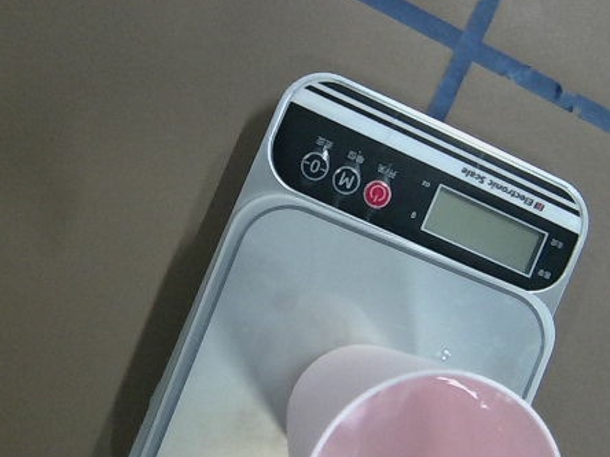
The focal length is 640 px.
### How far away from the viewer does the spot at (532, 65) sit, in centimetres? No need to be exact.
30 cm

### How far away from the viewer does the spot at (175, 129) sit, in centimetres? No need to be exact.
27 cm

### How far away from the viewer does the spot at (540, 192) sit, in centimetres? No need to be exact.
29 cm

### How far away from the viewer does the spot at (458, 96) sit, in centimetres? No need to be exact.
30 cm

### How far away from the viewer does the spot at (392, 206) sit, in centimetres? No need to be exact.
27 cm

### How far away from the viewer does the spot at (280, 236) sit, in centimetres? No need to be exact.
25 cm

